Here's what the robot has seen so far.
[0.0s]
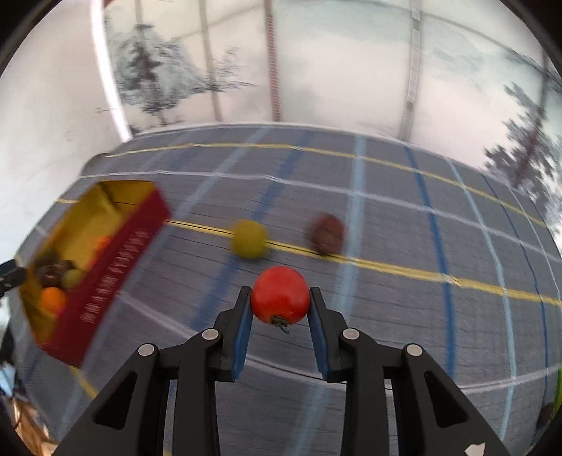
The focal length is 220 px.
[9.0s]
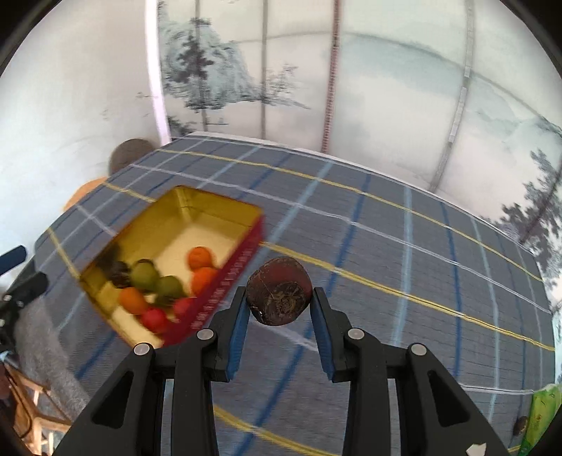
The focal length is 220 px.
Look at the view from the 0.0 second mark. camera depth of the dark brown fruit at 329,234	7.2 in
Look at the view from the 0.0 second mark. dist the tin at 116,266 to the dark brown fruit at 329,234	8.3 in
